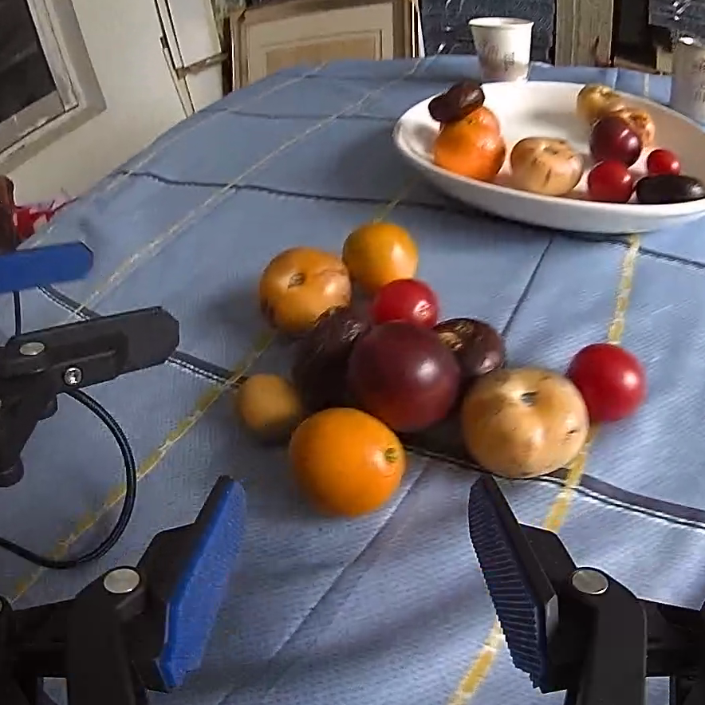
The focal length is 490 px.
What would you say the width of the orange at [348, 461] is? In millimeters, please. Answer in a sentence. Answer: From the image, the width of the orange at [348, 461] is estimated at 36 millimeters.
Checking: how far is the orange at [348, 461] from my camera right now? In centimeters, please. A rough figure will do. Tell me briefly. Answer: The depth of the orange at [348, 461] is 15 centimeters.
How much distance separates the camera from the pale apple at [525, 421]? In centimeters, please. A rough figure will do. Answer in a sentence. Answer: The pale apple at [525, 421] appears at a camera distance of 16 centimeters.
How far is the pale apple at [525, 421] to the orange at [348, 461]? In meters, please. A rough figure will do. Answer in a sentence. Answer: A string stretched from the pale apple at [525, 421] to the orange at [348, 461] would measure 0.06 meters.
